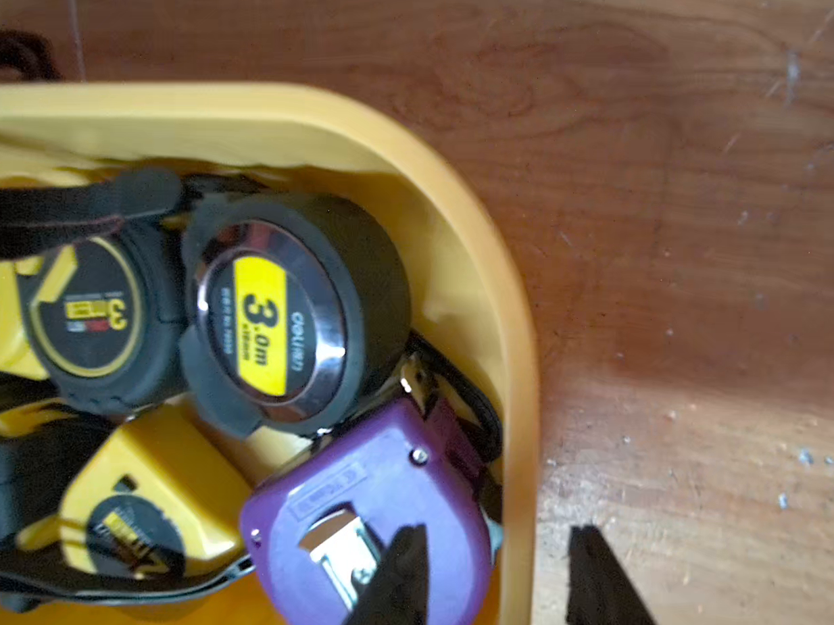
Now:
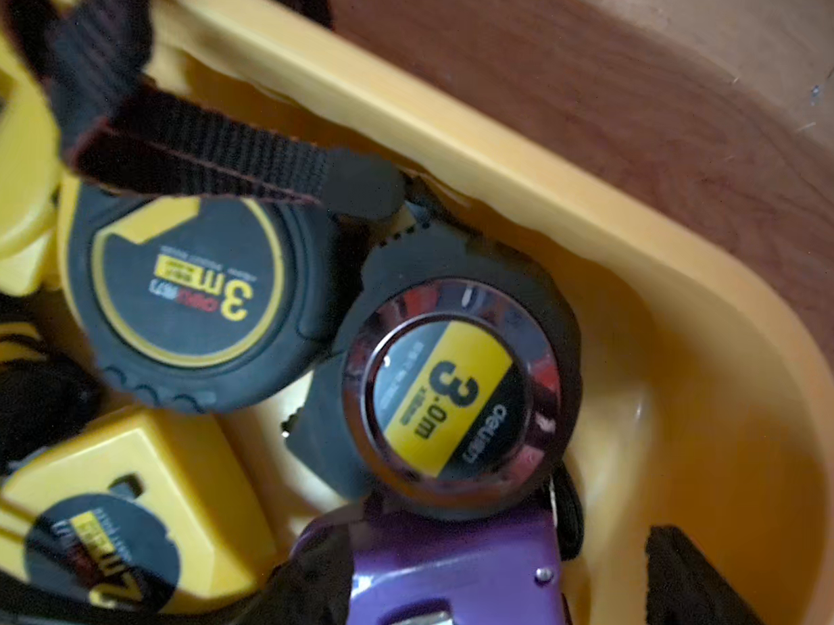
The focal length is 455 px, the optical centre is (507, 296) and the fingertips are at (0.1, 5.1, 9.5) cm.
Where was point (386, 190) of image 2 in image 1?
[162, 185]
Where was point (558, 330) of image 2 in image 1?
[305, 231]
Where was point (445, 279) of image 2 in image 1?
[220, 230]
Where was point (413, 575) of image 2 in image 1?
[313, 487]
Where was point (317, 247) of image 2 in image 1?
[153, 252]
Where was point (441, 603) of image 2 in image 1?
[345, 505]
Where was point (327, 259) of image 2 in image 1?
[163, 258]
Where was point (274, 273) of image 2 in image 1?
[129, 283]
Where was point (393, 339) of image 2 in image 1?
[208, 293]
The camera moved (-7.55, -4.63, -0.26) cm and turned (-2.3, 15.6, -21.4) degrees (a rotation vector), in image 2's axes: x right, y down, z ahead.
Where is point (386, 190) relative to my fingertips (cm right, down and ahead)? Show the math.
In image 1: (162, 185)
Lens distortion: small
With the camera's turn undone = (162, 185) rotated by (2.3, -15.6, 21.4) degrees = (2, -54)
Shift in x = 2 − 386 = -384 px
Pixels from centre = 2 − 507 = -505 px
Depth = (focal length × move right − pixels from centre × move ahead) ÷ shift = (455 × (-7.55) − (-505) × (-0.26)) ÷ (-384) = (-3435.25 − 131.3) ÷ (-384) = -3566.55 ÷ (-384) = 9.3 cm
Right of the camera ≈ -2.5 cm
Down from the camera ≈ -2.0 cm
Offset = (right, down, depth) − fingertips = (-2.5, -2.0, 9.3) − (0.1, 5.1, 9.5) = (-2.6, -7.1, -0.2) cm
Between the fingers? no
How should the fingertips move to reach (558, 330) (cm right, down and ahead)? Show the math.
In image 1: (305, 231)
Lens distortion: small
With the camera's turn undone = (305, 231) rotated by (2.3, -15.6, 21.4) degrees = (184, 92)
Shift in x = 184 − 558 = -374 px
Pixels from centre = 184 − 507 = -323 px
Depth = (focal length × move right − pixels from centre × move ahead) ÷ shift = (455 × (-7.55) − (-323) × (-0.26)) ÷ (-374) = (-3435.25 − 83.98) ÷ (-374) = -3519.23 ÷ (-374) = 9.4 cm
Right of the camera = (x − centre x) × depth ÷ focal length = (558 − 507) × 9.4 ÷ 455 = 1.1 cm
Down from the camera = (y − centre y) × depth ÷ focal length = (330 − 296) × 9.4 ÷ 455 = 0.7 cm
Offset = (right, down, depth) − fingertips = (1.1, 0.7, 9.4) − (0.1, 5.1, 9.5) = (1.0, -4.4, -0.1) cm
Between the fingers? no
